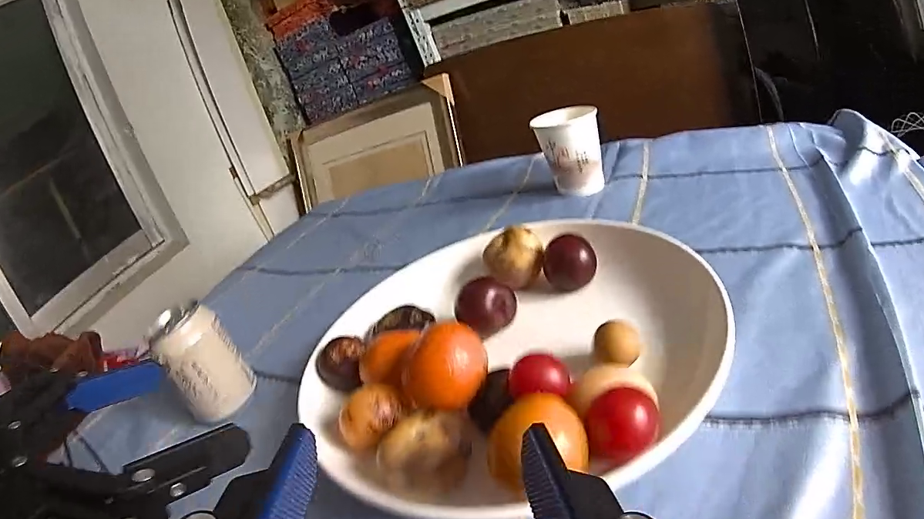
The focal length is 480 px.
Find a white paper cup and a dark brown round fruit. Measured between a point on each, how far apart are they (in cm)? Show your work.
White paper cup: pixel (569, 142), depth ≈ 43.7 cm
Dark brown round fruit: pixel (484, 301), depth ≈ 29.3 cm
Gap in the image plane ≈ 19.8 cm
Depth gap = 43.7 - 29.3 = 14.4 cm
Distance = sqrt(gap in the image plane^2 + depth gap^2) = sqrt(19.8^2 + 14.4^2) = 24.5 cm
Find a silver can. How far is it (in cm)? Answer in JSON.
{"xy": [188, 339], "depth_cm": 32.4}
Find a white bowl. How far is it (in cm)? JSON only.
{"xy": [650, 280], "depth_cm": 28.3}
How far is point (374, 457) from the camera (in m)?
0.234
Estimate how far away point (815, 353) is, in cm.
19.5
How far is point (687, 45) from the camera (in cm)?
91.2
